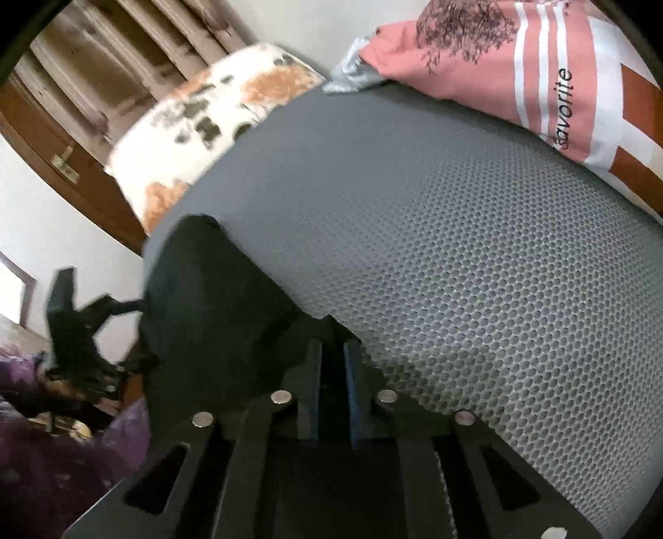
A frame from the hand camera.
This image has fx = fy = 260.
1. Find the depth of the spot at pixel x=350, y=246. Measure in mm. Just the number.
201
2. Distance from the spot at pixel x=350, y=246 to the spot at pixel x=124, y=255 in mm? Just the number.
1260
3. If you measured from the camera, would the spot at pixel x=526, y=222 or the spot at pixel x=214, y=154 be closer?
spot at pixel x=526, y=222
